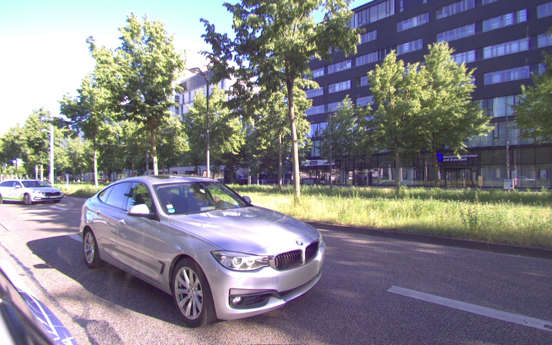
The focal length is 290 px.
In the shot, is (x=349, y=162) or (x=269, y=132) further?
(x=349, y=162)

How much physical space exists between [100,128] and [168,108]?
407 inches

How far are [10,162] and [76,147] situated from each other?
48.8 ft

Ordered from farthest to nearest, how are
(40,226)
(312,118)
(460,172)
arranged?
(312,118)
(460,172)
(40,226)

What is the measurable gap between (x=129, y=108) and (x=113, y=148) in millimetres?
39219

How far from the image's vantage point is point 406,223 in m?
6.90

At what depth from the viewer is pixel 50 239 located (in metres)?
7.12

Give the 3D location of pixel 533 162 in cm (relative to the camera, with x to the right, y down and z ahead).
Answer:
(2995, -97, 3277)

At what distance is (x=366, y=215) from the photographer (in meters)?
7.94

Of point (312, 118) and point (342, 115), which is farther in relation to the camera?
point (312, 118)

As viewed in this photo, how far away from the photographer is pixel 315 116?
51.6 metres

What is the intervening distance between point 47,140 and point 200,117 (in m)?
19.7

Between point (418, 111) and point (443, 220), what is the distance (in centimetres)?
1325

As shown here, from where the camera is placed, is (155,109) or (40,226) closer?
(40,226)

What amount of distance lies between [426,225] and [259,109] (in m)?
6.95

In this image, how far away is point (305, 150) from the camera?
126 ft

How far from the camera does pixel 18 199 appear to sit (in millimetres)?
16776

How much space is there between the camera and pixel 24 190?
55.3 ft

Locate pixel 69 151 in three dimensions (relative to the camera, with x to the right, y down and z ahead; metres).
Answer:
(-45.01, -4.23, 63.72)

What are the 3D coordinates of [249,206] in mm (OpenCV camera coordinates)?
(-350, 530, 4493)

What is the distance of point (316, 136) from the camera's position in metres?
55.2

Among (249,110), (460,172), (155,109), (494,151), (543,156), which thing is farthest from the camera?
(460,172)

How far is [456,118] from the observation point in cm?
2487
